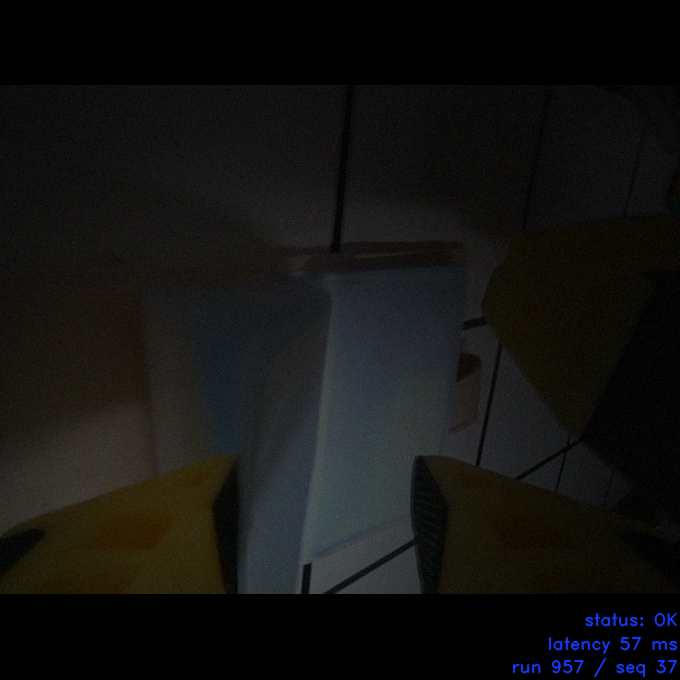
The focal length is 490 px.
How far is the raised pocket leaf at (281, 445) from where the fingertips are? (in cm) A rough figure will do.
2 centimeters
